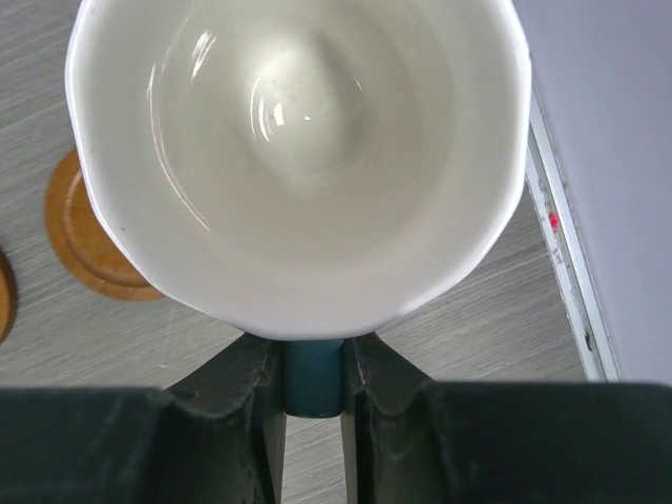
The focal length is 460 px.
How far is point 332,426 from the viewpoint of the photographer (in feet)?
1.083

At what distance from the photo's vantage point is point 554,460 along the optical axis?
1.20 inches

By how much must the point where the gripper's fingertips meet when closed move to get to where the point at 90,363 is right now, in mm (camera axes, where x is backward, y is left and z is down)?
(-160, 163, 58)

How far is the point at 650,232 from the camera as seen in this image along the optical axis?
0.297 metres

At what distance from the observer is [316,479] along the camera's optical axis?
337 millimetres

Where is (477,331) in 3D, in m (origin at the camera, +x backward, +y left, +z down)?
(-0.326, -0.101, 0.057)

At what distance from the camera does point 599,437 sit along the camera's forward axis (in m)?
0.032

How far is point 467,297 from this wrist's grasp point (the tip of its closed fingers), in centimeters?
19.9

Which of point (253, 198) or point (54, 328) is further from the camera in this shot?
point (54, 328)

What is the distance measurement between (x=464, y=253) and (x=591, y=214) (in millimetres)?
283

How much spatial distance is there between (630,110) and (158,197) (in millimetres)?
301

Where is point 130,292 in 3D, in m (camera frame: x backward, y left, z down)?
(-0.291, 0.134, 0.026)

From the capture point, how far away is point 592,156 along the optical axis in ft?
1.007

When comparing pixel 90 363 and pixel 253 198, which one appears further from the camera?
pixel 90 363

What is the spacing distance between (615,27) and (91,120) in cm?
31.2

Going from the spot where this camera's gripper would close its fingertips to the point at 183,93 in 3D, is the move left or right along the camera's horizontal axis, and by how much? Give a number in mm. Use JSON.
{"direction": "left", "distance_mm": 21}

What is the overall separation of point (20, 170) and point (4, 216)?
0.033m

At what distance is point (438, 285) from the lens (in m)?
0.090

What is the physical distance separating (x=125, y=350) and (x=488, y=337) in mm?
256

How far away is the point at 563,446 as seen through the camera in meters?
0.031

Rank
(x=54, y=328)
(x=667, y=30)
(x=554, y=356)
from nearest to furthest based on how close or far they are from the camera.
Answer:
(x=667, y=30), (x=54, y=328), (x=554, y=356)

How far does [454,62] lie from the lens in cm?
8.7

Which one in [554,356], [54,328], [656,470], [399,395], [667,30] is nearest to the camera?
[656,470]

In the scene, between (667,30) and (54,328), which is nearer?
(667,30)

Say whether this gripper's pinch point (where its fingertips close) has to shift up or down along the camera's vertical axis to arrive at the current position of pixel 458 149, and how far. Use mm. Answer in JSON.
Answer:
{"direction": "up", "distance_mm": 40}

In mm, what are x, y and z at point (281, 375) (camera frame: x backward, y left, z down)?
(-110, 13, 30)
